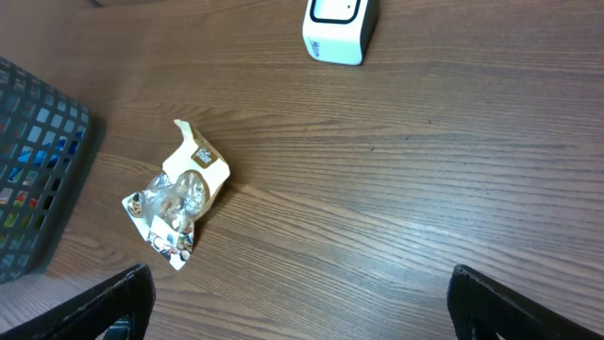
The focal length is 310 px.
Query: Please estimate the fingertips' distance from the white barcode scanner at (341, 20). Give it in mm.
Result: Around 401 millimetres
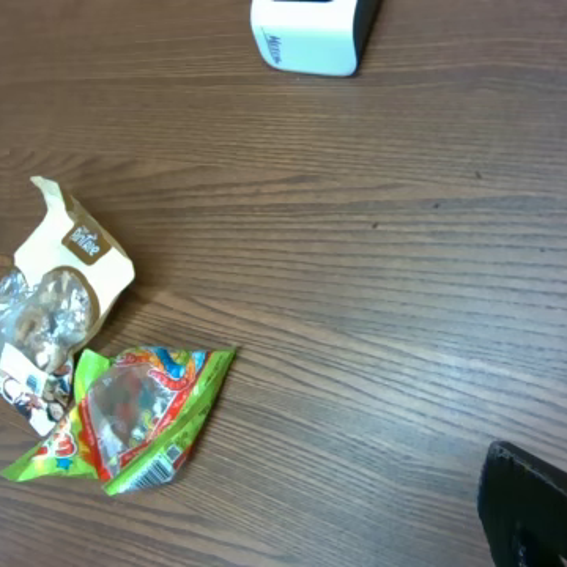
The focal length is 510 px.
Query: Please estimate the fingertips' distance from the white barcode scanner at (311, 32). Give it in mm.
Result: Around 385 millimetres
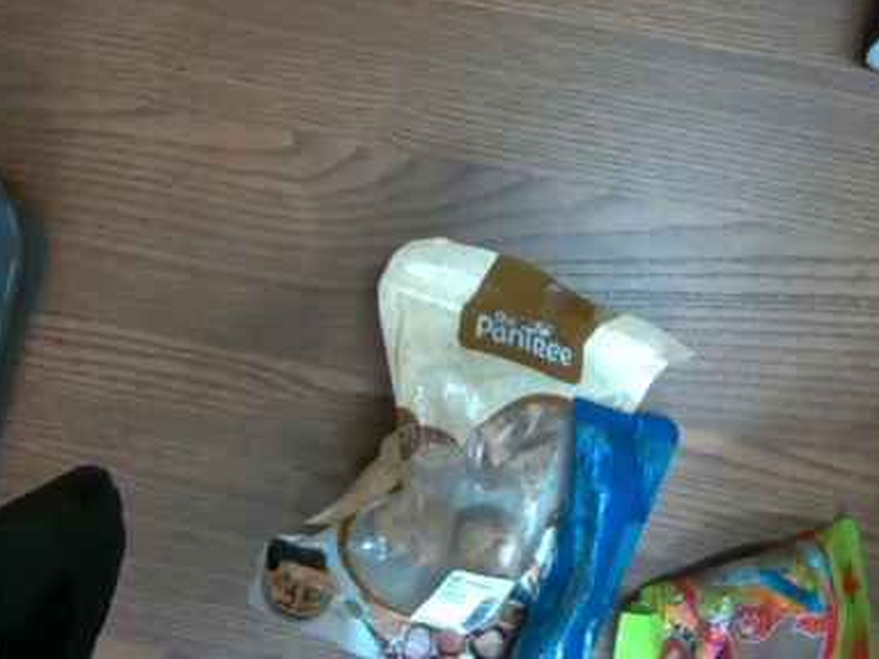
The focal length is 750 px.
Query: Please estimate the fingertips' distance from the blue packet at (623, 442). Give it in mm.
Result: Around 297 millimetres
